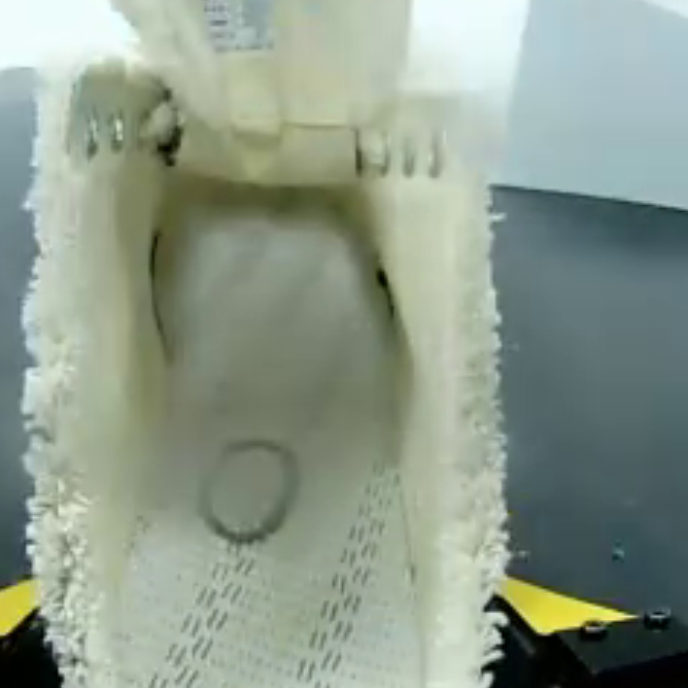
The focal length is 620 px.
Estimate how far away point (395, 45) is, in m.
0.144
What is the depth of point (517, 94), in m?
0.319
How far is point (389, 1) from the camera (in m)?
0.137
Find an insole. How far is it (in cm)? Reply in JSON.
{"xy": [263, 622], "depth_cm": 11.7}
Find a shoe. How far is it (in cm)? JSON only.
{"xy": [263, 406], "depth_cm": 16.8}
